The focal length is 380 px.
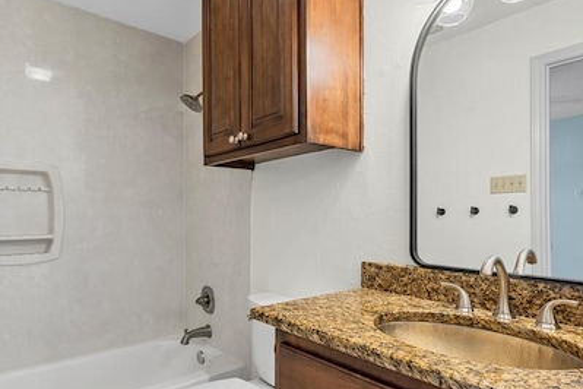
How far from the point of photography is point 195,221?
8.41 ft

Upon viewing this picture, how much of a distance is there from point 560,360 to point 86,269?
229 cm

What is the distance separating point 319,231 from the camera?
1609mm

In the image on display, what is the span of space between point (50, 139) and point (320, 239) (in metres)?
1.68

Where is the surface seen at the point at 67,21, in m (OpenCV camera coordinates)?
(-1.32, -1.01, 2.23)

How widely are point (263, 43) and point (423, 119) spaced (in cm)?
60

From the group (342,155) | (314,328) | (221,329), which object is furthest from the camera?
(221,329)

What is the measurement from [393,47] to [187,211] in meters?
1.78

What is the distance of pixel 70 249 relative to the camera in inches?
85.5

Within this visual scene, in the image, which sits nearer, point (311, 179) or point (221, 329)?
point (311, 179)

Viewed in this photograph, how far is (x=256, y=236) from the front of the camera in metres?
1.99

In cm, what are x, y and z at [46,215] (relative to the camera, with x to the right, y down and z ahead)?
(-142, 13, 211)

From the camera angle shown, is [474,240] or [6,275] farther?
[6,275]

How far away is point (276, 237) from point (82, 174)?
129 cm

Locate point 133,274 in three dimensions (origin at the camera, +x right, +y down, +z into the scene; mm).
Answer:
(-1042, 528, 2420)

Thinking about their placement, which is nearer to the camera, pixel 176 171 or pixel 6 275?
pixel 6 275

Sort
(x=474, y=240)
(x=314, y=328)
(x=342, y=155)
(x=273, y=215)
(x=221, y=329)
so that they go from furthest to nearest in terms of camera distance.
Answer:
(x=221, y=329)
(x=273, y=215)
(x=342, y=155)
(x=474, y=240)
(x=314, y=328)

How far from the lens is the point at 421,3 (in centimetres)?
129

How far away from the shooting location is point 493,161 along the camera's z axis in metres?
1.13

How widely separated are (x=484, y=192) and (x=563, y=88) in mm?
313

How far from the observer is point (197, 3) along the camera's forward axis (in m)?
2.27

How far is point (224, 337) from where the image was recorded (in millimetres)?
2230

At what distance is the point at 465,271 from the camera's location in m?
1.13
